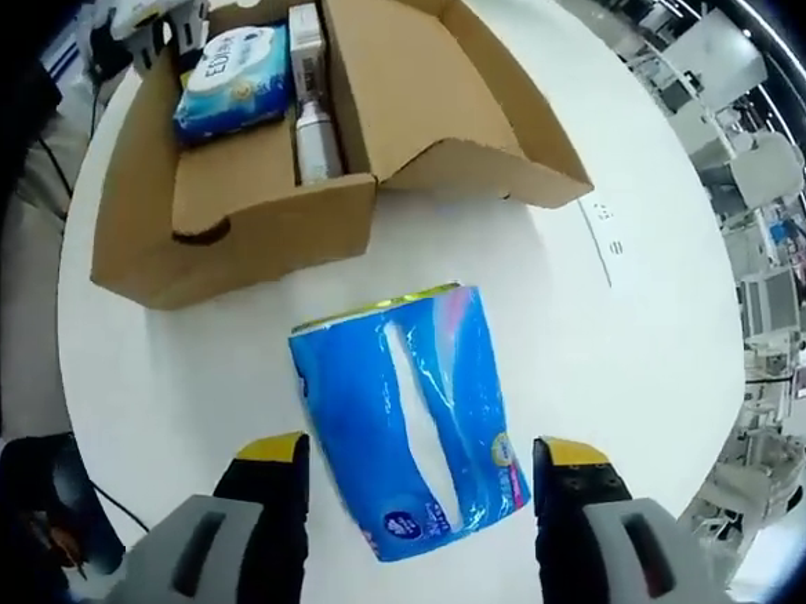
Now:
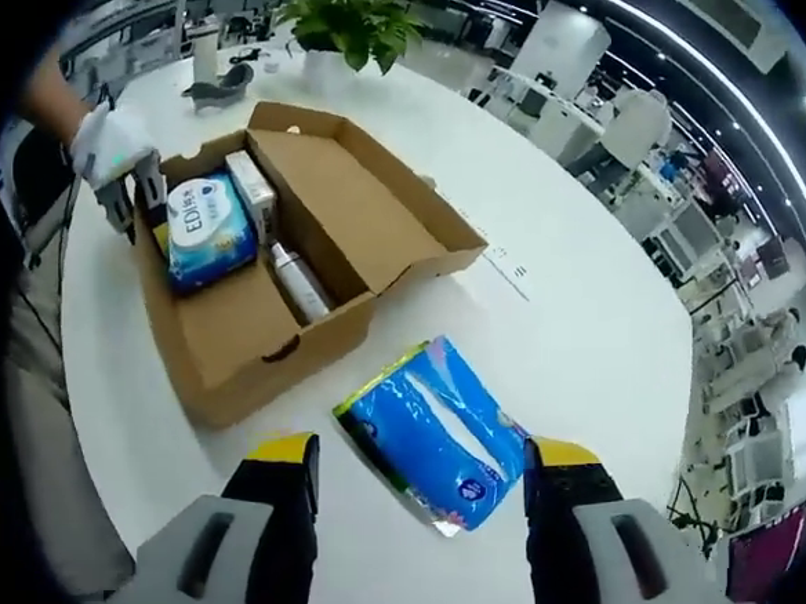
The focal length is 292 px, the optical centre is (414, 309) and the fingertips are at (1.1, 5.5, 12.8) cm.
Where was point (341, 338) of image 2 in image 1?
[321, 234]
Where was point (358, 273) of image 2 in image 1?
[365, 147]
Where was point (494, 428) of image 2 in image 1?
[481, 460]
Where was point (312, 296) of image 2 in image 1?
[321, 170]
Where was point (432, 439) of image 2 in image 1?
[383, 443]
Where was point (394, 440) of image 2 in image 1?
[330, 417]
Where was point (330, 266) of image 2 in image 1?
[351, 136]
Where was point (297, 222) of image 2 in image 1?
[336, 79]
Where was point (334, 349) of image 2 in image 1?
[312, 248]
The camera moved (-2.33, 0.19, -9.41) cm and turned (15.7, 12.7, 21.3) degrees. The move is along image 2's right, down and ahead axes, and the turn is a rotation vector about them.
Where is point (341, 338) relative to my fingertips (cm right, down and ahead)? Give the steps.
Match in image 1: (321, 234)
Lens distortion: small
Without the rotation = (321, 234) rotated by (-15.7, -12.7, -21.3) degrees = (238, 365)
Shift in x = 238 - 341 = -103 px
Pixels from centre = 238 - 414 = -176 px
Depth = (focal length × move right - pixels from centre × move ahead) / shift = (292 × (-2.33) - (-176) × (-9.41)) / (-103) = (-680.36 - 1656.16) / (-103) = -2336.52 / (-103) = 22.7 cm
Right of the camera = (x - centre x) × depth / focal length = (341 - 414) × 22.7 / 292 = -5.7 cm
Down from the camera = (y - centre y) × depth / focal length = (338 - 309) × 22.7 / 292 = 2.3 cm
From the fingertips = (right, down, depth) - fingertips = (-5.7, 2.3, 22.7) - (1.1, 5.5, 12.8) = (-6.8, -3.2, 9.9) cm
If I closed now, would that point be between the fingertips? no
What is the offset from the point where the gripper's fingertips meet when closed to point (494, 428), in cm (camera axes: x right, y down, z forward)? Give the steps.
Match in image 1: (481, 460)
Lens distortion: large, but it has little effect on this depth
Without the rotation = (481, 460) rotated by (-15.7, -12.7, -21.3) degrees = (495, 537)
Shift in y = 537 - 428 = 109 px
Pixels from centre = 537 - 309 = 228 px
Depth = (focal length × move down - pixels from centre × move ahead) / shift = (292 × 0.19 - 228 × (-9.41)) / 109 = (55.48 - (-2145.48)) / 109 = 2200.96 / 109 = 20.2 cm
Right of the camera ≈ 6.1 cm
Down from the camera ≈ 9.1 cm
From the fingertips = (right, down, depth) - fingertips = (6.1, 9.1, 20.2) - (1.1, 5.5, 12.8) = (5.0, 3.6, 7.4) cm
If I closed now, would that point be between the fingertips? no
